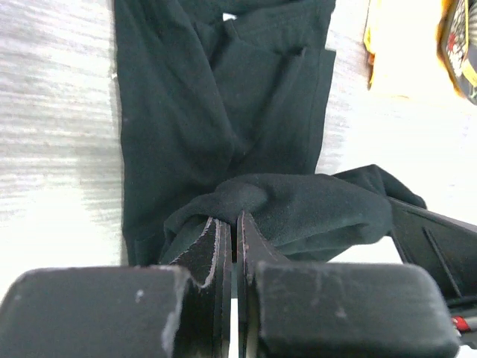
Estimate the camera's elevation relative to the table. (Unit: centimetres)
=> It's 22.2 centimeters up.
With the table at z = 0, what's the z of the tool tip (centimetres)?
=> I'd estimate 10.4 centimeters.
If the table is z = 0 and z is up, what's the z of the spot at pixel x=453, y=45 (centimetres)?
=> Its height is 2.6 centimeters.
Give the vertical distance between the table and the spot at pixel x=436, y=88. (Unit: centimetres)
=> Its height is 1.7 centimeters.
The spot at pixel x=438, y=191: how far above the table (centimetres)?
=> Its height is 0.0 centimeters.
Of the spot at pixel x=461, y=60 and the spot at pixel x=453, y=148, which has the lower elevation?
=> It's the spot at pixel x=453, y=148.
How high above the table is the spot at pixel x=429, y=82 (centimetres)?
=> It's 1.7 centimeters up.
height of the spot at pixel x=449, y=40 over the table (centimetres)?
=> Its height is 2.7 centimeters.
